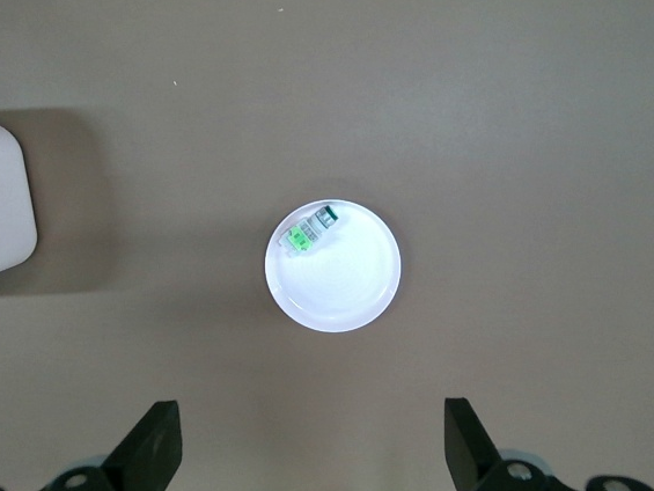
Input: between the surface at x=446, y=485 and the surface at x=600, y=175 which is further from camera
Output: the surface at x=446, y=485
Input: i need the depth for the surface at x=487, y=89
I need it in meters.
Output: 0.571 m
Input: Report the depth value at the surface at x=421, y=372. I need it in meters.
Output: 0.646 m
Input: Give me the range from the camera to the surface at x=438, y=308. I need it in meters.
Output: 0.628 m
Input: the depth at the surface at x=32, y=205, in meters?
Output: 0.639 m
